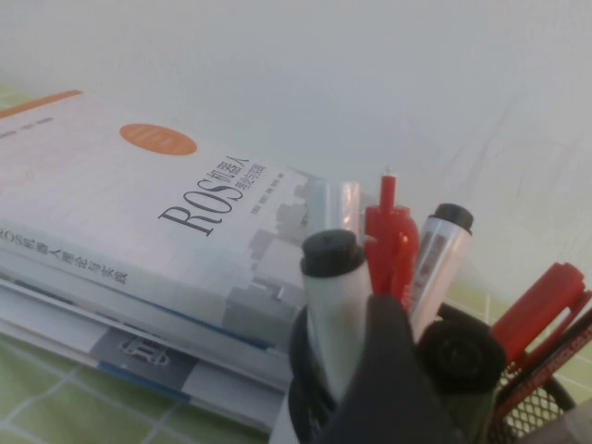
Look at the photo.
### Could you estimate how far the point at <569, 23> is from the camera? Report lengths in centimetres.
38.2 centimetres.

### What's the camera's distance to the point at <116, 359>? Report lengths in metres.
0.248 metres.

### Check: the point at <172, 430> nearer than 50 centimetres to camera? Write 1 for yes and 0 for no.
1

